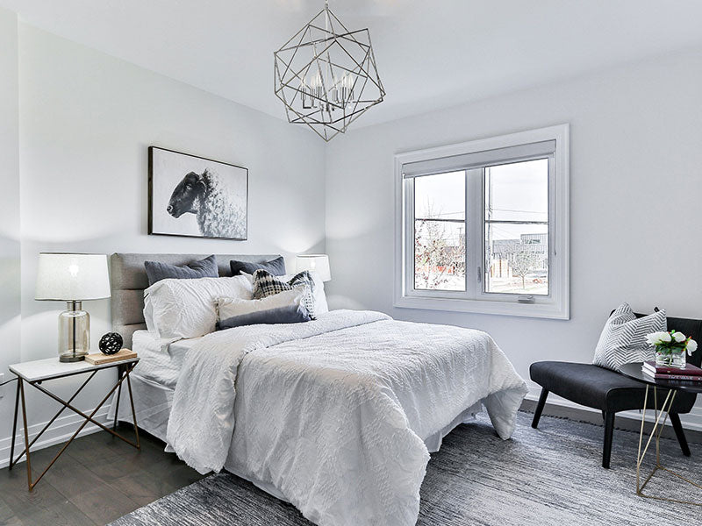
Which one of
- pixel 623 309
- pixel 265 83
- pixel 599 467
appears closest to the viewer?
pixel 599 467

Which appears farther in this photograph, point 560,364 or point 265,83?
point 265,83

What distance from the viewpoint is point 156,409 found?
8.66 feet

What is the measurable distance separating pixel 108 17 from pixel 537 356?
380 cm

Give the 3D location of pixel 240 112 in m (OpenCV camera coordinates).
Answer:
(-0.98, -1.34, 3.87)

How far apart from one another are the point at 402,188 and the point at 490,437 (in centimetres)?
244

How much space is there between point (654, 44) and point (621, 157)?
739 millimetres

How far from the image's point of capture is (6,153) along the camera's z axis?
2441mm

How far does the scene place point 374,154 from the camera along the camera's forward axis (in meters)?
4.45

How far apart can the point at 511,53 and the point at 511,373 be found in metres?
2.12

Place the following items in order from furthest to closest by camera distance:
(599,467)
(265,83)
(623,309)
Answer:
(265,83), (623,309), (599,467)

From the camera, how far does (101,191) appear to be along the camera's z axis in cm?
292

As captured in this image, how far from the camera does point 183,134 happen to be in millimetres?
3402

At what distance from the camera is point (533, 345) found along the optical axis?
357cm

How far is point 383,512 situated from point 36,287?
224 centimetres

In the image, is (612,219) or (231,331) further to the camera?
(612,219)

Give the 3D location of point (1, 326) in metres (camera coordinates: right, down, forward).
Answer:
(-1.96, 0.36, 2.43)

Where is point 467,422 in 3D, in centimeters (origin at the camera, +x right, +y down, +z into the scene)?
(79, 109, 295)

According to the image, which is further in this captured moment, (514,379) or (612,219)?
(612,219)

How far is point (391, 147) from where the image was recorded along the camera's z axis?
434 centimetres

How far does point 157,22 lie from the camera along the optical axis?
2.56m

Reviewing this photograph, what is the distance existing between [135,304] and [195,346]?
929mm

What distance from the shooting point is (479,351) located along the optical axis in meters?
2.54
